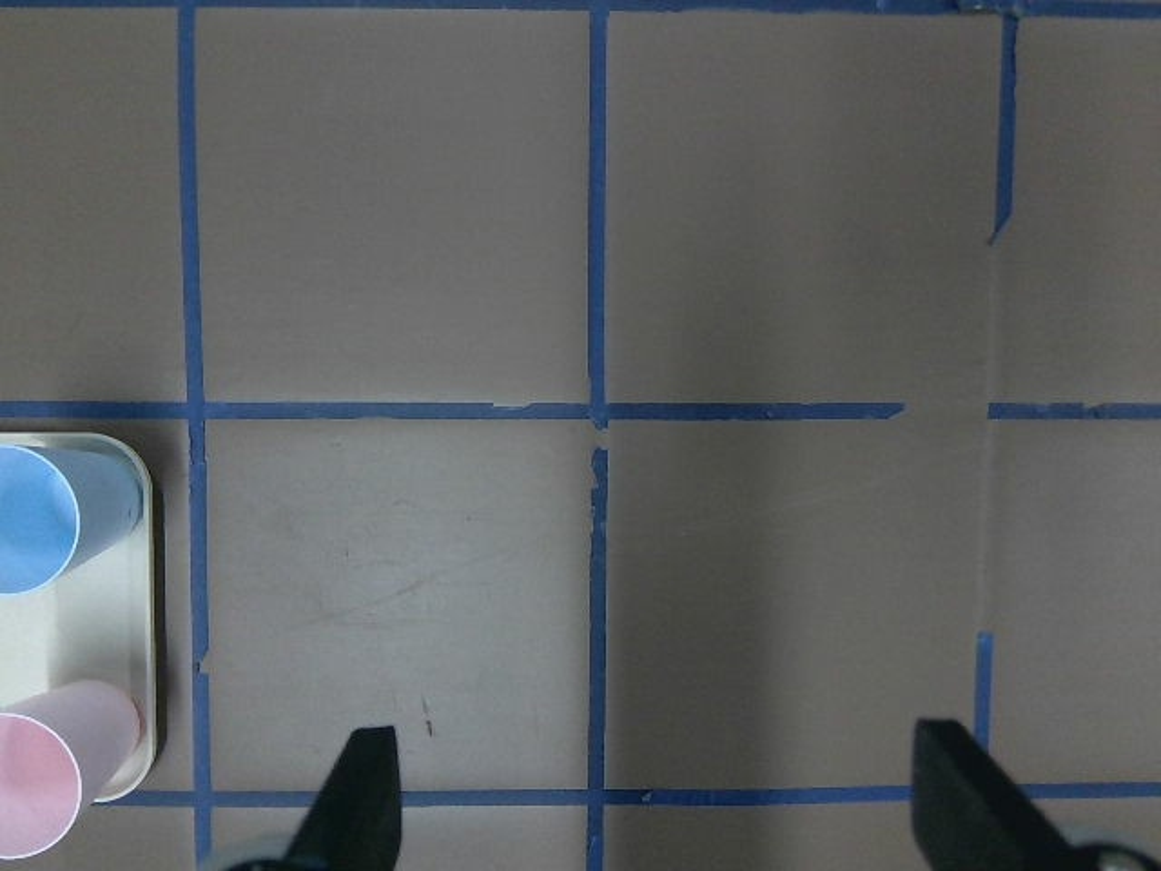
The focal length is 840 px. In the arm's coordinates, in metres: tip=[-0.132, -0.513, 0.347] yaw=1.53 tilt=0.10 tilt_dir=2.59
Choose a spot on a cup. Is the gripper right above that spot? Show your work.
Cup: at (66, 739)
Going straight down, the gripper lands at: (584, 517)
Gap right in the image ≈ -0.265 m
Gap up in the image ≈ -0.096 m
Image right, in the arm's axes = (cos(yaw), sin(yaw)) = (cos(1.53), sin(1.53)) = (0.041, 0.999)
Image up, in the arm's axes = (-sin(yaw), cos(yaw)) = (-0.999, 0.041)
Move = gap right × image right + gap up × image up = -0.265 × (0.041, 0.999) + (-0.096) × (-0.999, 0.041) = (0.085, -0.269) m
Goal = tip + move = (-0.132, -0.513) + (0.085, -0.269) = (-0.047, -0.782) m
Distance to move = √(0.085² + (-0.269)²) = 0.282 m
Lined up (within 0.02 m)? 0.282 ≥ 0.02, so no
